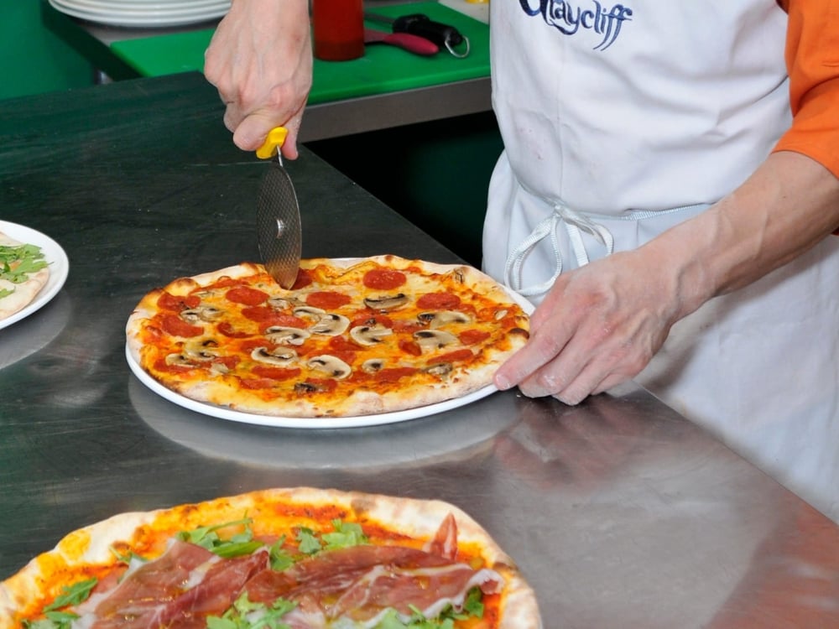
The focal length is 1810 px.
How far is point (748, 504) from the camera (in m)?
1.233
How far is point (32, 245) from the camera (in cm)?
157.6
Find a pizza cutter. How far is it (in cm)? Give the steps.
Pixel: (278, 214)
Edge pixels: (272, 130), (284, 288)
Size in pixels = √((284 - 272)² + (288 - 130)²) = 158 px
True size ≈ 13.4 cm
Distance from the camera = focal length · true size / size in pixels = 1810 · 13.4 / 158 = 153.5 cm
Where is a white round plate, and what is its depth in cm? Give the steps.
Pixel: (316, 423)
Edge pixels: (152, 389), (494, 386)
Size in pixels = √((494 - 152)² + (389 - 386)²) = 342 px
True size ≈ 25.2 cm
Distance from the camera = focal length · true size / size in pixels = 1810 · 25.2 / 342 = 133.4 cm
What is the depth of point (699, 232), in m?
1.350
